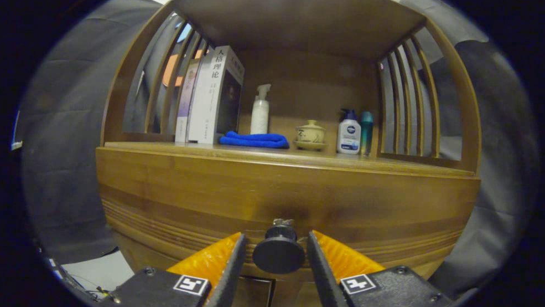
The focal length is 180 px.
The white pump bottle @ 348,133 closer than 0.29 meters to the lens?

Nope

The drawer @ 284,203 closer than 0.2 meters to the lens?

Yep

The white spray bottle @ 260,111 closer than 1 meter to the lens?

Yep

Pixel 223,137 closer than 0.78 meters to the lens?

Yep

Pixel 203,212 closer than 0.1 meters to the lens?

Nope

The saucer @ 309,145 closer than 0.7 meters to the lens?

Yep

